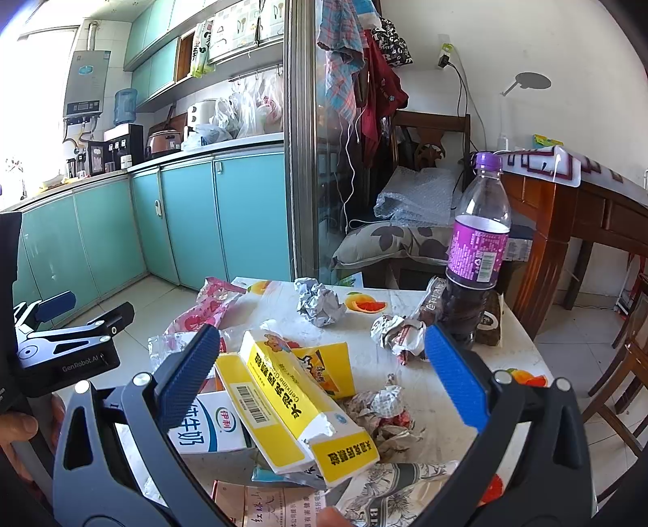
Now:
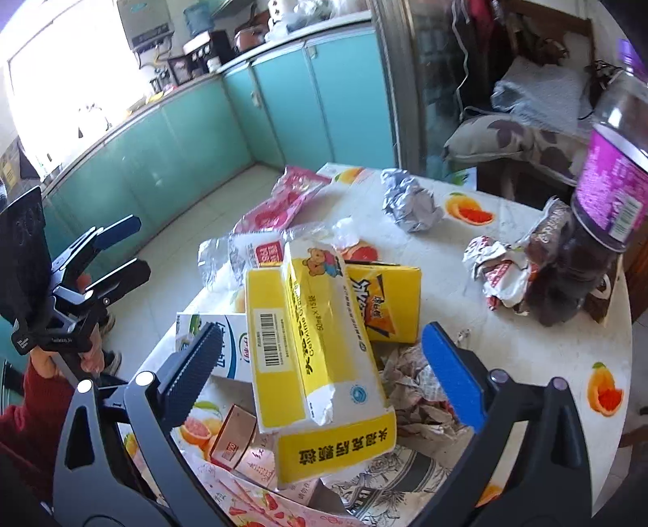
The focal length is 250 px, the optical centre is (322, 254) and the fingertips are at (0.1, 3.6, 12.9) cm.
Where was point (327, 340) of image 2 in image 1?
[304, 388]
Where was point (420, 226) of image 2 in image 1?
[330, 320]
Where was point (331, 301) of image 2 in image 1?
[295, 367]
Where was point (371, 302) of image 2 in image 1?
[315, 371]
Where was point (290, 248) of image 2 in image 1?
[252, 335]
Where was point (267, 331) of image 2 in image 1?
[247, 399]
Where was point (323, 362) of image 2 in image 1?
[309, 401]
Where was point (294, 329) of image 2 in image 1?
[268, 393]
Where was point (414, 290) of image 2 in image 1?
[345, 358]
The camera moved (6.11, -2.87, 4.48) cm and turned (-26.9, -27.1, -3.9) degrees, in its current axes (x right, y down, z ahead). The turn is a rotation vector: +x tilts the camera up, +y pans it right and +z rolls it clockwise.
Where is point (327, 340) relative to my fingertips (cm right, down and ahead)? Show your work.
Same point in image 1: (304, 388)
Lens distortion: noticeable, but triangulation still works here
Without the rotation = (304, 388) rotated by (26.9, 27.1, 3.9) degrees = (420, 265)
Disparity in x = 420 - 327 = 93 px
Pixels from centre = 420 - 322 = 98 px
Depth = (focal length · move right - pixels from centre · move ahead) / disparity = (250 · 6.11 - 98 · 4.48) / 93 = (1527.5 - 439.04) / 93 = 1088.46 / 93 = 11.7 cm
Right of the camera ≈ 0.2 cm
Down from the camera ≈ 4.2 cm
Offset = (right, down, depth) - fingertips = (0.2, 4.2, 11.7) - (0.1, 3.6, 12.9) = (0.1, 0.6, -1.2) cm
Would closing now pinch that exact spot? yes
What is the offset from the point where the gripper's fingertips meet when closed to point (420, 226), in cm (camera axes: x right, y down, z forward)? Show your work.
Same point in image 1: (330, 320)
Lens distortion: too large to triangulate
Depth ≈ 26.6 cm
Right of the camera ≈ 11.0 cm
Down from the camera ≈ -3.1 cm
Offset = (right, down, depth) - fingertips = (11.0, -3.1, 26.6) - (0.1, 3.6, 12.9) = (10.9, -6.7, 13.7) cm
Would closing now pinch that exact spot? no
